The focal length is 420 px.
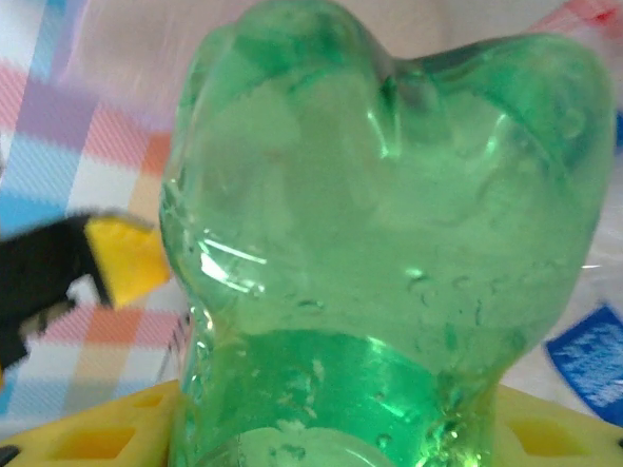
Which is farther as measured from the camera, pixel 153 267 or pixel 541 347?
pixel 541 347

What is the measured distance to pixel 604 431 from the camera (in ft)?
0.213

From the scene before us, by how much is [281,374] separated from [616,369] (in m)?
0.213

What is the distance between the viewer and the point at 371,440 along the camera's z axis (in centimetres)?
6.0

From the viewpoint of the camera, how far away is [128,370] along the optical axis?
2.707 ft

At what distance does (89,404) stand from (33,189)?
0.449 metres

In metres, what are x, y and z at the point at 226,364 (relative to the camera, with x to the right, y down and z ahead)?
(-0.013, 0.020, 0.064)

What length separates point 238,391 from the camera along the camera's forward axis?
0.062 metres

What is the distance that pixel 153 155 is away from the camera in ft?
2.237

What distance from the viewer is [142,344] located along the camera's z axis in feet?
2.688

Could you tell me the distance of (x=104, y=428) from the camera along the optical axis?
0.069m

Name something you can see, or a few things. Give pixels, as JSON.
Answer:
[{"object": "green bottle", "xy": [386, 252]}]

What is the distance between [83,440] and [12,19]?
652 mm

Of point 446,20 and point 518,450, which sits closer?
point 518,450

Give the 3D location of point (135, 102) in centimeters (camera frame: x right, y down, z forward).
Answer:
(-14.4, -10.7, 33.8)

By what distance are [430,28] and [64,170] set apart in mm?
549

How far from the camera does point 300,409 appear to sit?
2.37 inches

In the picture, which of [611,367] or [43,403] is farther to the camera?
[43,403]
